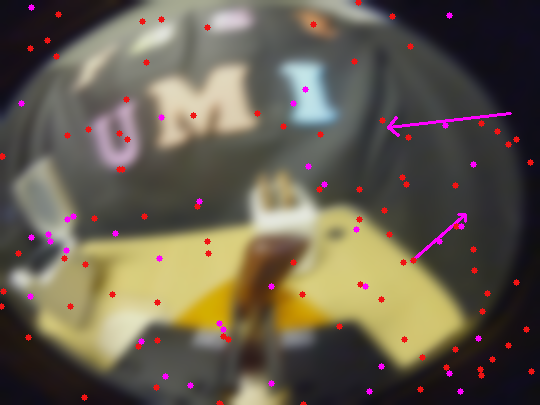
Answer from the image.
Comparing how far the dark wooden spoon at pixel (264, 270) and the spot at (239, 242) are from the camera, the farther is the spot at (239, 242).
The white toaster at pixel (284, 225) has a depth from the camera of 311 mm.
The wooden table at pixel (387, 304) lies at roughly 246 mm from the camera.
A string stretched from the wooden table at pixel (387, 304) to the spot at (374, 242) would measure 221 mm.
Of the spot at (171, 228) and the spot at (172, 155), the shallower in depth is the spot at (172, 155).
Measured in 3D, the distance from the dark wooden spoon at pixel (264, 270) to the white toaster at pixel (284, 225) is 235 mm.
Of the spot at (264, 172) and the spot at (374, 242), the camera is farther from the spot at (264, 172).
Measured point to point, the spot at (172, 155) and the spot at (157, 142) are 88 mm apart.
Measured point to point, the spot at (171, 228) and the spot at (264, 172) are 483 mm apart.
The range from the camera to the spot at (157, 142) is 541 mm.
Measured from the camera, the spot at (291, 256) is 79 mm away.
